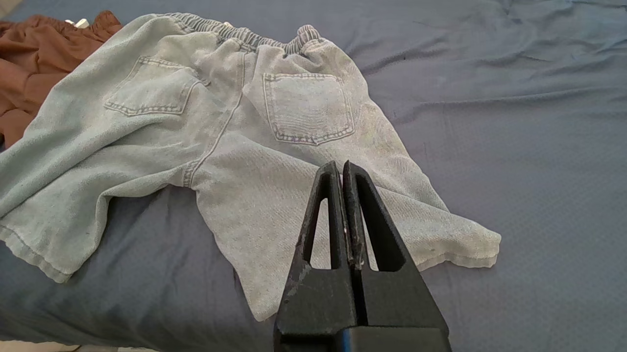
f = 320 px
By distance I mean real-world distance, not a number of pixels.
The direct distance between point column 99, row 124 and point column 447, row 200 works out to forty-nine centimetres.
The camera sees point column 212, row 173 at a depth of forty-one centimetres.
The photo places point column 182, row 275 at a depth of thirty-nine centimetres.
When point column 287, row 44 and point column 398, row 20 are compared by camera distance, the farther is point column 398, row 20.
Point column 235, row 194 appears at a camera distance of forty-one centimetres.
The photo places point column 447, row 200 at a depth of forty-three centimetres.
